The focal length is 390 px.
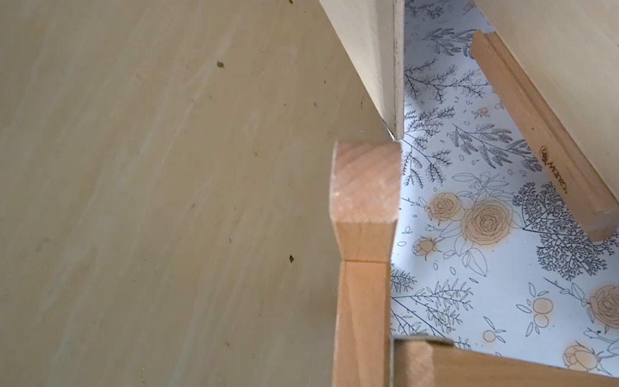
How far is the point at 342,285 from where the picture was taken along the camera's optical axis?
96mm

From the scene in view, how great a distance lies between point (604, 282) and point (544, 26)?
171 mm

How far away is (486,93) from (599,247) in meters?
0.176

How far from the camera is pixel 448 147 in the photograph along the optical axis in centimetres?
37.1

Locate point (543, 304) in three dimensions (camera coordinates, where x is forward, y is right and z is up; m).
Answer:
(0.259, 0.167, -0.073)

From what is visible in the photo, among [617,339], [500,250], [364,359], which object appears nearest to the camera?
[364,359]

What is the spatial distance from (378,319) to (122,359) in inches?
3.41

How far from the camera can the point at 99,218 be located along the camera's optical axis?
126 mm

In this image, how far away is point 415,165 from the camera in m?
0.382

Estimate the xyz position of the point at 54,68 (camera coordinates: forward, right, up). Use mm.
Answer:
(126, -73, 33)

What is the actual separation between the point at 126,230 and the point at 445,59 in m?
0.390

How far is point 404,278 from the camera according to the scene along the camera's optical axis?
329mm

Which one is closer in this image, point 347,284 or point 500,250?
point 347,284

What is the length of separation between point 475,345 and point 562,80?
183 mm

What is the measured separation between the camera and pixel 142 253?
0.134 meters

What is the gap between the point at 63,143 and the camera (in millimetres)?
123

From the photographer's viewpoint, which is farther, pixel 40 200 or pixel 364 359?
pixel 40 200

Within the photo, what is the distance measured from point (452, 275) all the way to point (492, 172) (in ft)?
0.307

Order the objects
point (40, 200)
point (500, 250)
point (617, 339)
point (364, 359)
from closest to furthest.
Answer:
1. point (364, 359)
2. point (40, 200)
3. point (617, 339)
4. point (500, 250)

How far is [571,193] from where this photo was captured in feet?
0.782

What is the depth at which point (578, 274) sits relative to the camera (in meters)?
0.256

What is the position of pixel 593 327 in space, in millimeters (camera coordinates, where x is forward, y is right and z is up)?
(236, 188, -82)
